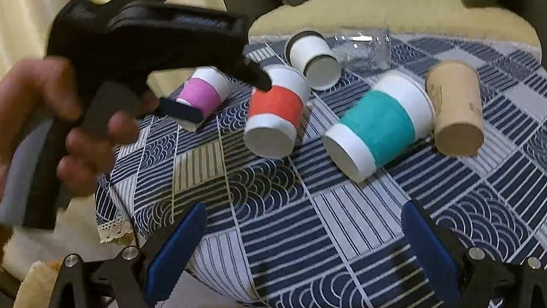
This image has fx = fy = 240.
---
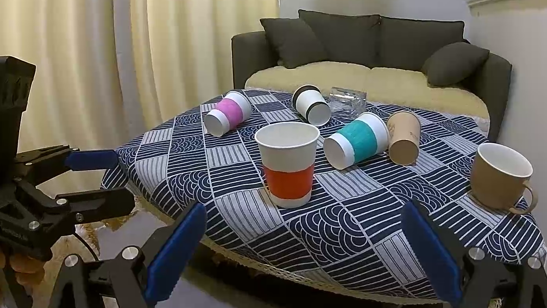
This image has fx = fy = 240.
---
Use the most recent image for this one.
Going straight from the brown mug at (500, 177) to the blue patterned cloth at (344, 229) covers 216 mm.
